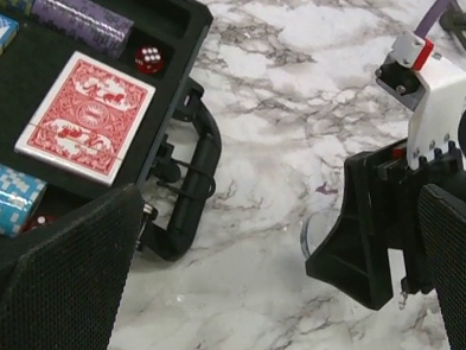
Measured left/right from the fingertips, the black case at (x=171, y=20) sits 4.7 in left.
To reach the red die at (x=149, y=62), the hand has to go left.
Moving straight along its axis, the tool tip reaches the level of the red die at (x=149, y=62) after 8.7 in.
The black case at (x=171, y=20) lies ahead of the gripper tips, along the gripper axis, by 11.6 in.
